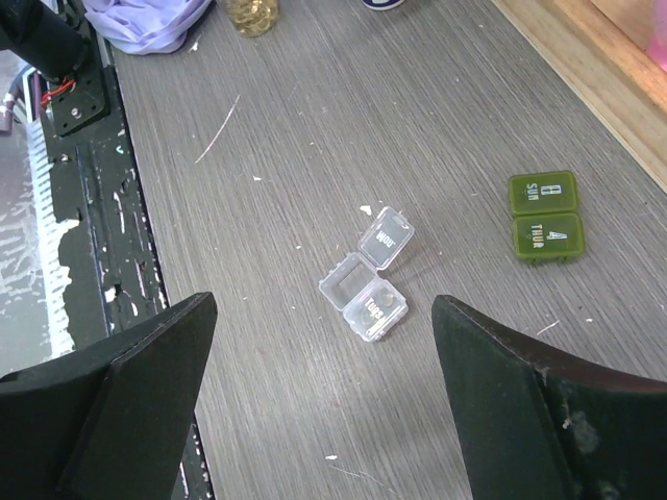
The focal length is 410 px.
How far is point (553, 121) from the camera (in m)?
0.300
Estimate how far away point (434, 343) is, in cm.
28.4
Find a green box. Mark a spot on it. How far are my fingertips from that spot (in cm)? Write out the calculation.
Where the fingertips would meet: pixel (321, 303), depth ≈ 14.9 cm
Green box: pixel (549, 192), depth ≈ 26.4 cm
Forward = object depth − fingertip depth = 26.4 − 14.9 = 11.5 cm
Right of the fingertips ≈ 14.6 cm
Down from the fingertips ≈ -5.8 cm
Straight-line distance = √(forward² + right² + down²) = √(11.5² + 14.6² + (-5.8)²) = 19.5 cm
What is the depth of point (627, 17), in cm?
29.9
